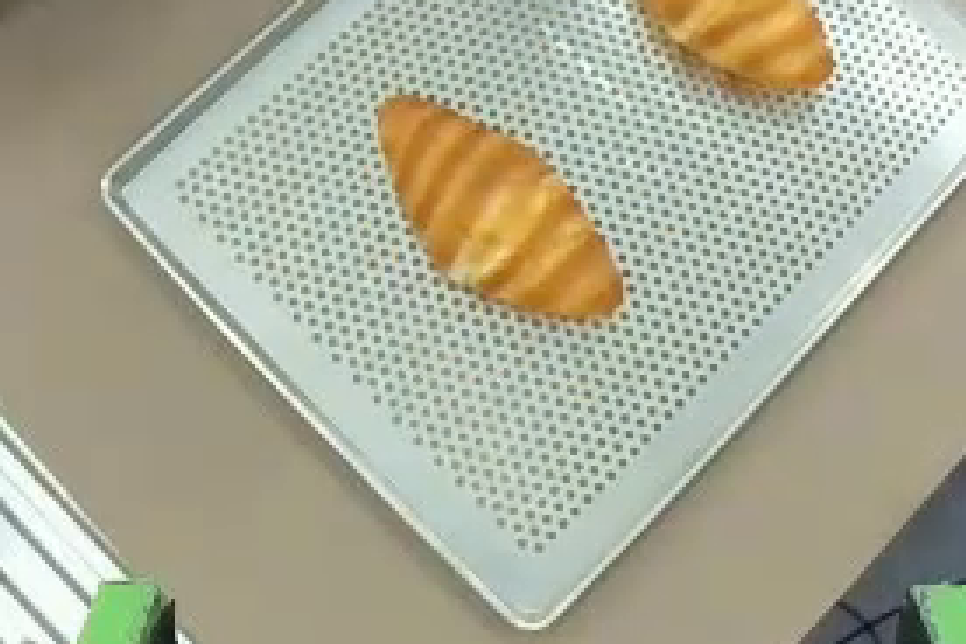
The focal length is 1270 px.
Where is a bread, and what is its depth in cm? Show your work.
Position in the image: (495, 218)
Edge pixels: (383, 107), (594, 317)
Apparent span = √((594 - 383)² + (317 - 107)²) = 298 px
Real span ≈ 14.3 cm
Depth = focal length · real span / apparent span = 1270 · 14.3 / 298 = 60.9 cm
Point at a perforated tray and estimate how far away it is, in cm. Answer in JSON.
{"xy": [526, 439], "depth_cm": 60.0}
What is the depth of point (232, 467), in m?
0.59
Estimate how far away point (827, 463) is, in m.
0.61
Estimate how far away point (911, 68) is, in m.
0.66
